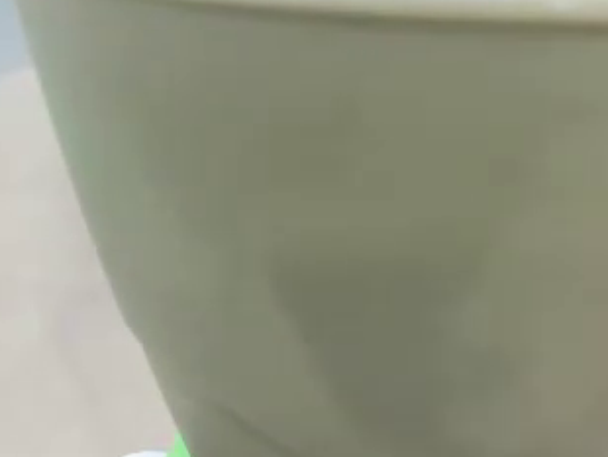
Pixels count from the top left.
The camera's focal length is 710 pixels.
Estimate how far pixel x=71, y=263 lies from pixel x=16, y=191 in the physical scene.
14.2 centimeters.
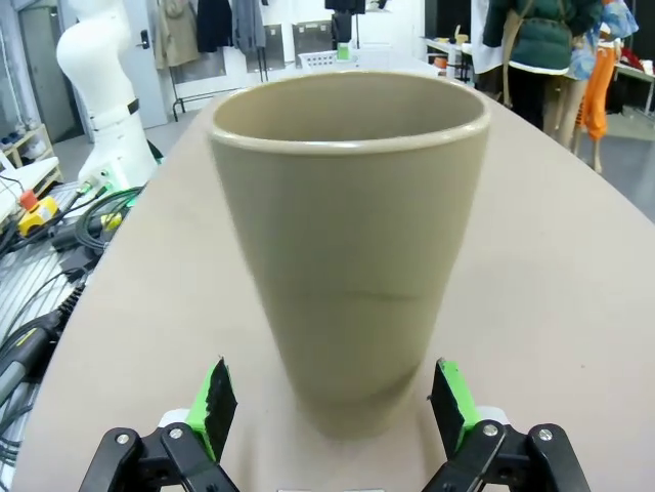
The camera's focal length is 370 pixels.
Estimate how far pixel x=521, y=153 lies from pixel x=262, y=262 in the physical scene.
46.5 centimeters.
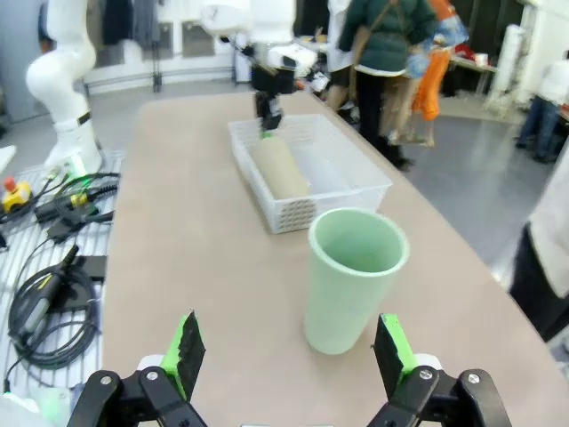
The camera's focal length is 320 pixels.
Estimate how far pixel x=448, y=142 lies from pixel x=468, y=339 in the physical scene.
316.4 centimeters.
